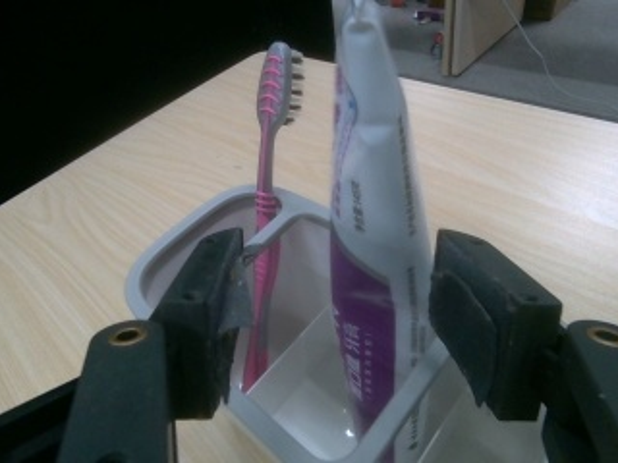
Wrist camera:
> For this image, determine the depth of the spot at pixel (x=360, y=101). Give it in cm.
10.0cm
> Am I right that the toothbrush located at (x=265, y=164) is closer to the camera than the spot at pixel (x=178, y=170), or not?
Yes
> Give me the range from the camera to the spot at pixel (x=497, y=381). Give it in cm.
7.5cm
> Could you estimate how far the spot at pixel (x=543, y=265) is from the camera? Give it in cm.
26.5cm
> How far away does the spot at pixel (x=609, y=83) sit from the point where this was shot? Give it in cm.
151.1cm
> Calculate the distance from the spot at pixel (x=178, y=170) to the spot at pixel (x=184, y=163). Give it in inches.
0.5in
